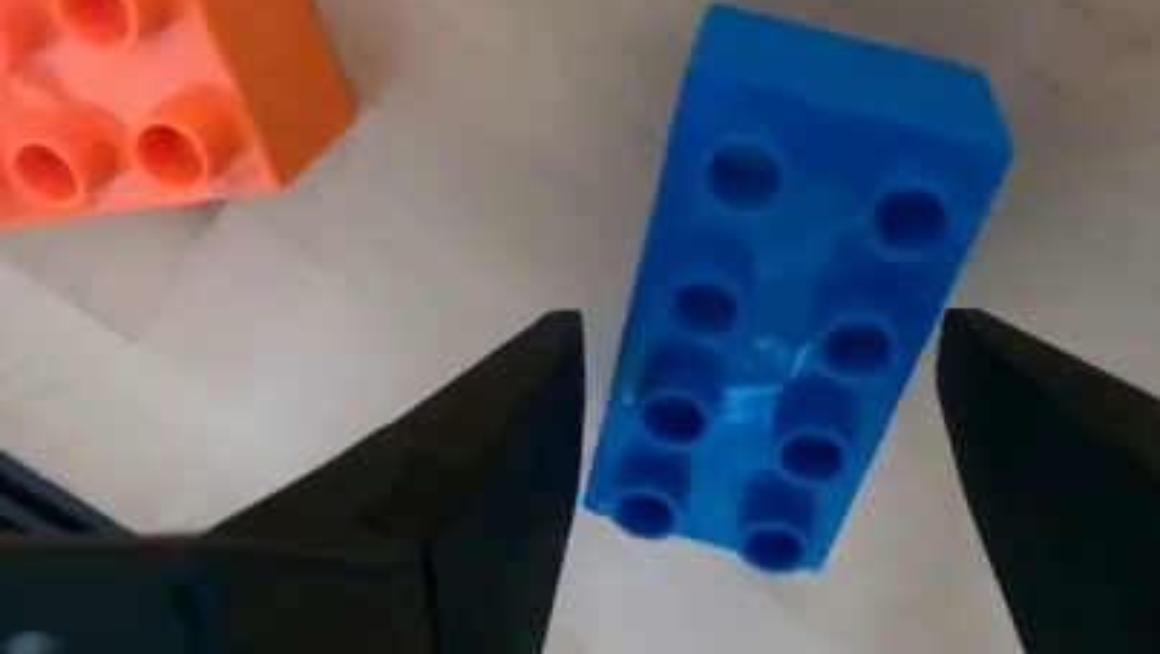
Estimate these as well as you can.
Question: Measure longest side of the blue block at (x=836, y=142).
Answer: 58mm.

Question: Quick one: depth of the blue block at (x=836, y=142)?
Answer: 81mm.

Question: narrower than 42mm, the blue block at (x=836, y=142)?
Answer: Yes.

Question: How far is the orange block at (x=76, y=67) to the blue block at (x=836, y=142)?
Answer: 82mm.

